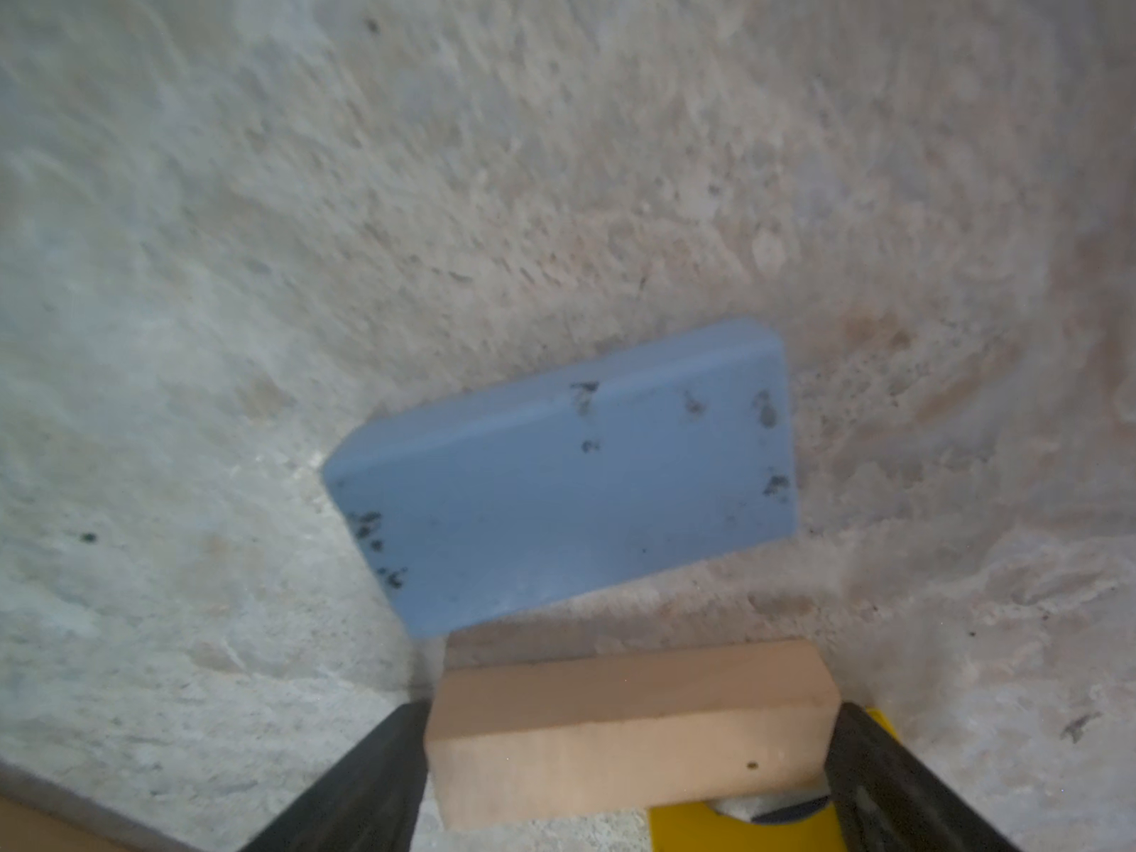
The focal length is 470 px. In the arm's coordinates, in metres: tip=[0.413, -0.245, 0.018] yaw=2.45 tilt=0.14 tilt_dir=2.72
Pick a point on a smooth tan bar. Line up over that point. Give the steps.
Smooth tan bar: pixel (629, 745)
Where the gripper would land: (624, 730)
Gap right in the image ≈ 0.000 m
Gap up in the image ≈ 0.004 m
Image right, in the arm's axes = (cos(yaw), sin(yaw)) = (cos(2.45), sin(2.45)) = (-0.770, 0.638)
Image up, in the arm's axes = (-sin(yaw), cos(yaw)) = (-0.638, -0.770)
Move = gap right × image right + gap up × image up = 0.000 × (-0.770, 0.638) + 0.004 × (-0.638, -0.770) = (-0.003, -0.003) m
New position = tip + move = (0.413, -0.245) + (-0.003, -0.003) = (0.410, -0.248) m
Distance to move = √((-0.003)² + (-0.003)²) = 0.004 m
Lined up before the move (within 0.02 m)? 0.004 < 0.02, so yes
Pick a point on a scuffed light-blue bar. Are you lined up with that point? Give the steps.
Scuffed light-blue bar: pixel (569, 479)
Where the gripper would land: (624, 730)
Gap right in the image ≈ -0.008 m
Gap up in the image ≈ 0.057 m
Image right, in the arm's axes = (cos(yaw), sin(yaw)) = (cos(2.45), sin(2.45)) = (-0.770, 0.638)
Image up, in the arm's axes = (-sin(yaw), cos(yaw)) = (-0.638, -0.770)
Move = gap right × image right + gap up × image up = -0.008 × (-0.770, 0.638) + 0.057 × (-0.638, -0.770) = (-0.030, -0.049) m
New position = tip + move = (0.413, -0.245) + (-0.030, -0.049) = (0.383, -0.294) m
Distance to move = √((-0.030)² + (-0.049)²) = 0.057 m
Lined up (within 0.02 m)? 0.057 ≥ 0.02, so no
